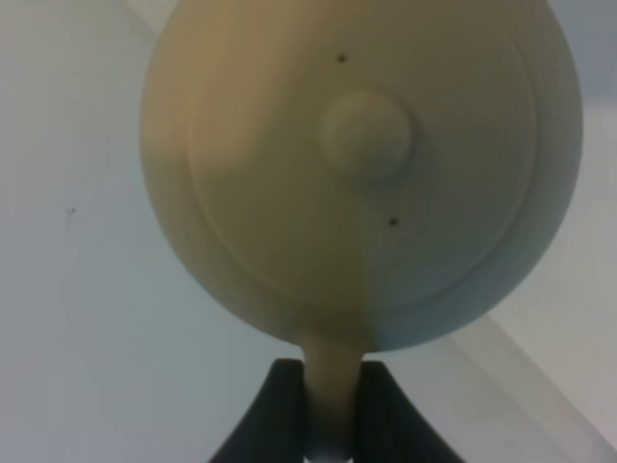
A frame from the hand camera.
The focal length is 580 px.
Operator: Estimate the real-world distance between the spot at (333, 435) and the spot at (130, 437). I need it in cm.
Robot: Estimated: 24.1 centimetres.
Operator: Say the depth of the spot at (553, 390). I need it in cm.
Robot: Roughly 33.5 centimetres from the viewpoint.
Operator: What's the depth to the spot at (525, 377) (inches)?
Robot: It's roughly 13.0 inches from the lens.
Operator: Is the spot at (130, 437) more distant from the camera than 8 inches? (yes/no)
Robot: Yes
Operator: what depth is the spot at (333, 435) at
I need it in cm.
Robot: Looks like 10.5 centimetres.
